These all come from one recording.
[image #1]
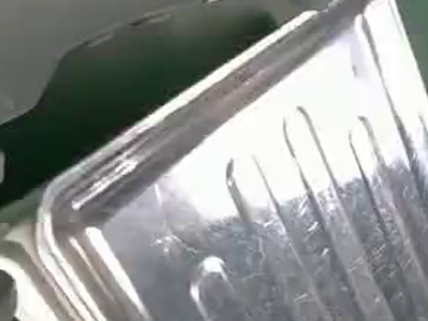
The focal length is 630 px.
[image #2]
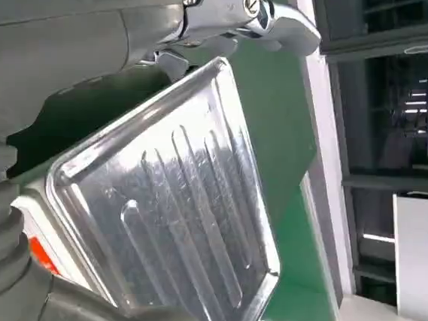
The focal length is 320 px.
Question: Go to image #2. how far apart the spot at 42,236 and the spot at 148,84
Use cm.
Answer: 21.4 cm.

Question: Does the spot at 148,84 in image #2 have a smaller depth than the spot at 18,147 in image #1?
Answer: No.

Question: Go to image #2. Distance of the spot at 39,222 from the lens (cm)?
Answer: 19.5 cm.

